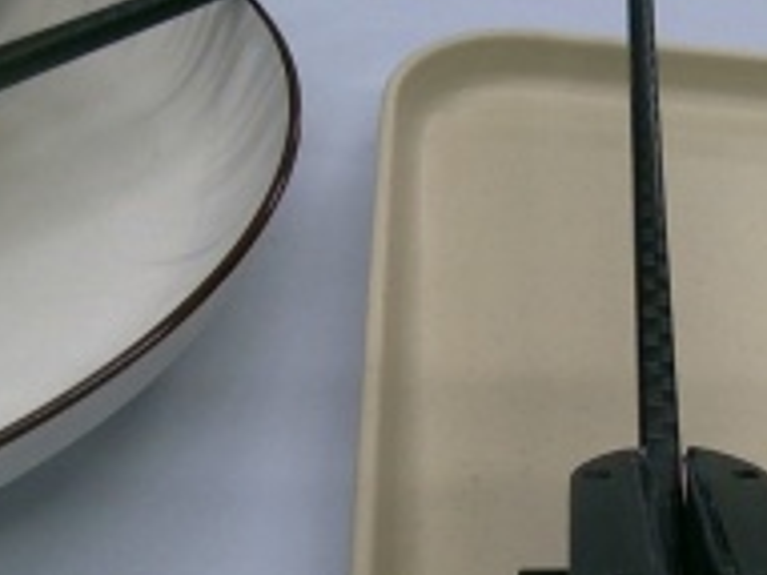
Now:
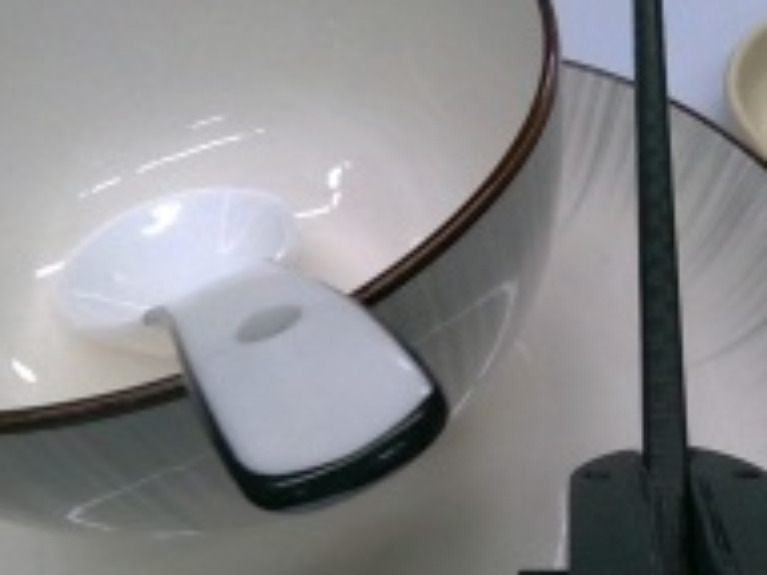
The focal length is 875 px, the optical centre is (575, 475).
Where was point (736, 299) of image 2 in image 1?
[222, 216]
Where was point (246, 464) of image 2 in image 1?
moved
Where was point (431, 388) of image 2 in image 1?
moved
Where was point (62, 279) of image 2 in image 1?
out of view
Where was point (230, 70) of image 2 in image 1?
out of view
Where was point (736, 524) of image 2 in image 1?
on the gripper
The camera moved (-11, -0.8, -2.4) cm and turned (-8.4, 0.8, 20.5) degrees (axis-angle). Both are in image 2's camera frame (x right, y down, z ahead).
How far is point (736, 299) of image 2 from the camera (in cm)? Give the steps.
In image 1: (222, 216)
Lens distortion: small
Without the rotation = (222, 216) rotated by (8.4, -0.8, -20.5) degrees = (96, 223)
Disparity in x = 96 − 736 = -640 px
Pixels from centre = 96 − 575 = -479 px
Depth = (focal length × move right − pixels from centre × move ahead) / disparity = (875 × (-11) − (-479) × (-2.4)) / (-640) = (-9625 − 1149.6) / (-640) = -10774.6 / (-640) = 16.8 cm
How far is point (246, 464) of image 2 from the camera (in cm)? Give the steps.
In image 1: it moved, so can't triangulate
Depth by eye ≈ 6.5 cm
